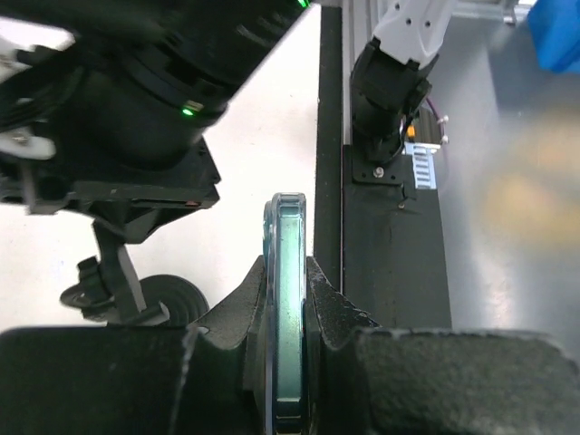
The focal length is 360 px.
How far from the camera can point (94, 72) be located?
0.135 metres

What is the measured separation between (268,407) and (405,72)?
1.236ft

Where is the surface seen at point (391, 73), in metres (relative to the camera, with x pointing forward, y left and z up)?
(0.386, -0.109, 0.163)

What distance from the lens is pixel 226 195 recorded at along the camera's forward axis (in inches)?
18.27

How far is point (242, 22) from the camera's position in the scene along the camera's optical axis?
11.3cm

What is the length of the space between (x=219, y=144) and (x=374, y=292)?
0.284 m

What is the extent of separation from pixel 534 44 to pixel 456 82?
0.577 feet

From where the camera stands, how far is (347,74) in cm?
55.6

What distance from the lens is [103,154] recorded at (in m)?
0.144

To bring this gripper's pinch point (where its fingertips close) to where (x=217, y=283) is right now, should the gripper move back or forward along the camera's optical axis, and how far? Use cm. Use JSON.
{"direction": "forward", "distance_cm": 27.1}

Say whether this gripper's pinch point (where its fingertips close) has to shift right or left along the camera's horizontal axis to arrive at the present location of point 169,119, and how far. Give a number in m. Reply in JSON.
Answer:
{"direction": "left", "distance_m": 0.046}

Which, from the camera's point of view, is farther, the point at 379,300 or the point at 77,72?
the point at 379,300

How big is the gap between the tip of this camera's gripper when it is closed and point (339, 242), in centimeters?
31.0

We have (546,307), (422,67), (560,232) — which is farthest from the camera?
(560,232)

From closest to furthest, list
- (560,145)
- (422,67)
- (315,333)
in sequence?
(315,333) < (422,67) < (560,145)

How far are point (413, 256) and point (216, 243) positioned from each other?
9.68 inches

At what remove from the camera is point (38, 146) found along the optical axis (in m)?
0.128

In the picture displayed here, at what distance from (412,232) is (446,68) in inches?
11.89

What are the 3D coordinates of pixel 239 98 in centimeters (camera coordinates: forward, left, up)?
(52.5, 7.7, 18.4)

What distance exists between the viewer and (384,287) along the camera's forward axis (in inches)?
16.80

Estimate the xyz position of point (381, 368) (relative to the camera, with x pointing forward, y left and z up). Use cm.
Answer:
(3.4, -0.8, -1.4)

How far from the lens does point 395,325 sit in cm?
41.0

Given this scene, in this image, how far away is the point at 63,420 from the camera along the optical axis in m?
0.029

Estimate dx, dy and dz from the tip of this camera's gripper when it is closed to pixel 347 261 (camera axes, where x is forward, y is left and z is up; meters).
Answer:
(0.288, -0.070, -0.030)

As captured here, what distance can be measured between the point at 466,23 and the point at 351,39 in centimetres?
21.3

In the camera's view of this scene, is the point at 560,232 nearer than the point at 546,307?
No

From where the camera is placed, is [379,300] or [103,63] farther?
[379,300]
